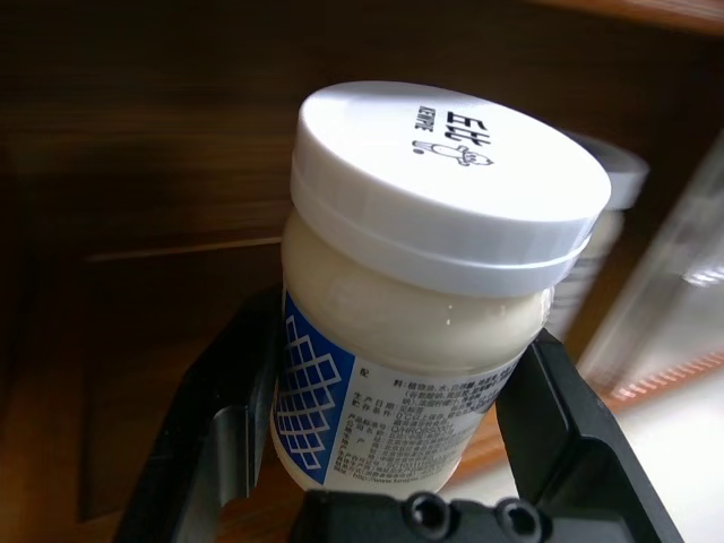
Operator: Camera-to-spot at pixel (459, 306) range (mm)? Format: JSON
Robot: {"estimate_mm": 63}
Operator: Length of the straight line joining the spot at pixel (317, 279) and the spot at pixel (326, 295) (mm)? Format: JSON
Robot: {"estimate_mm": 3}
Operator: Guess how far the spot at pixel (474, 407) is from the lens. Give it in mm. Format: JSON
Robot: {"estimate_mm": 78}
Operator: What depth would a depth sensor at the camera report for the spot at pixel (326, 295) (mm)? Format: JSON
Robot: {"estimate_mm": 68}
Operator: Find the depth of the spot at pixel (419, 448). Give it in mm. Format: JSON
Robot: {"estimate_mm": 82}
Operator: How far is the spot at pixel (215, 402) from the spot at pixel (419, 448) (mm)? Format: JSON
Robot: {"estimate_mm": 39}
